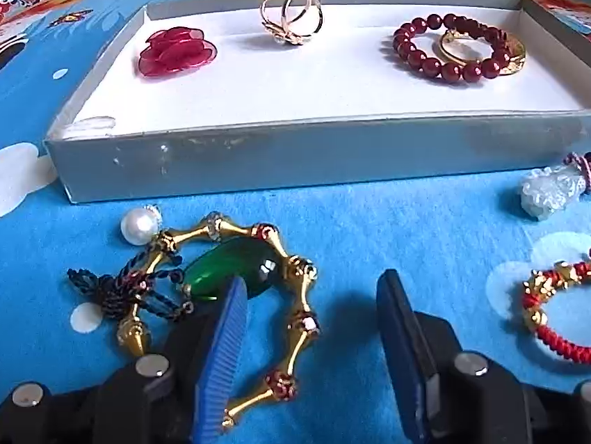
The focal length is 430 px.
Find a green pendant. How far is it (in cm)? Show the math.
Pixel: (245, 257)
Edges: (184, 270), (281, 264)
Size in the image = √((281 − 184)² + (270 − 264)²) = 97 px
Physical size ≈ 3.1 cm
Depth = focal length × physical size ÷ size in the image = 430 × 3.1 ÷ 97 = 13.7 cm
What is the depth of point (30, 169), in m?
0.18
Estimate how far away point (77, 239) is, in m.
0.15
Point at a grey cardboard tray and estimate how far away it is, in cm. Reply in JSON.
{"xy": [292, 153], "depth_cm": 15.7}
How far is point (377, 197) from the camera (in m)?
0.17
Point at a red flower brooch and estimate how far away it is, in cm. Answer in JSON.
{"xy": [176, 49], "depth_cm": 23.3}
